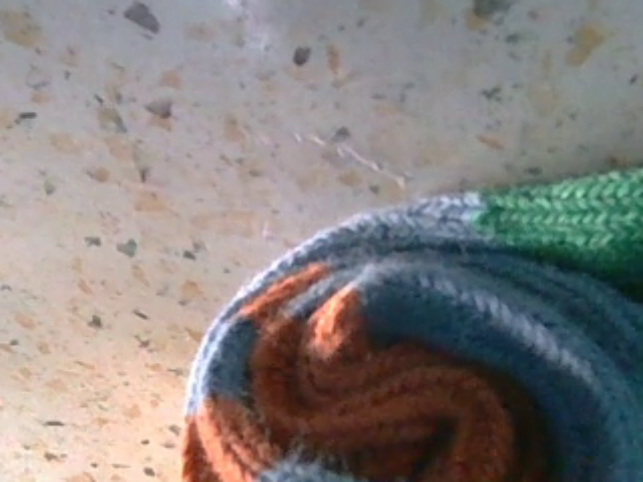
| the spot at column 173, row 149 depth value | 3 inches. |
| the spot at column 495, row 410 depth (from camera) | 3 inches. |
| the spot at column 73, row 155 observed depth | 3 inches. |
